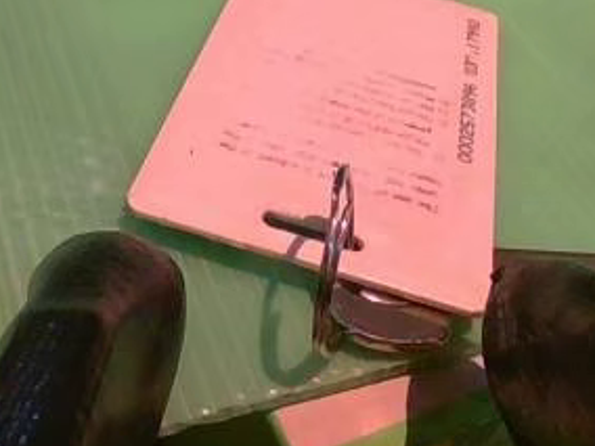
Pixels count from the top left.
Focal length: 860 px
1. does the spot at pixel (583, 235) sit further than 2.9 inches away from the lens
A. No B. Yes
B.
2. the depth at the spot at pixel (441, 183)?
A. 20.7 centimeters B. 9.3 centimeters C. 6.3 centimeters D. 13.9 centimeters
D.
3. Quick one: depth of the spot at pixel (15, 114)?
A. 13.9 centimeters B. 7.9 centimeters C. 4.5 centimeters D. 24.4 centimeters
A.
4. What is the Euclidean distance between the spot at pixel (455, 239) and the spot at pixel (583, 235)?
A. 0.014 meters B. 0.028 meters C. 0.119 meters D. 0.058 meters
B.
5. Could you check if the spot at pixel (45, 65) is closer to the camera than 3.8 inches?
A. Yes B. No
B.
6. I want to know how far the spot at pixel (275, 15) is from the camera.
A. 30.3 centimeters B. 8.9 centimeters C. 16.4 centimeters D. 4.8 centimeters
C.
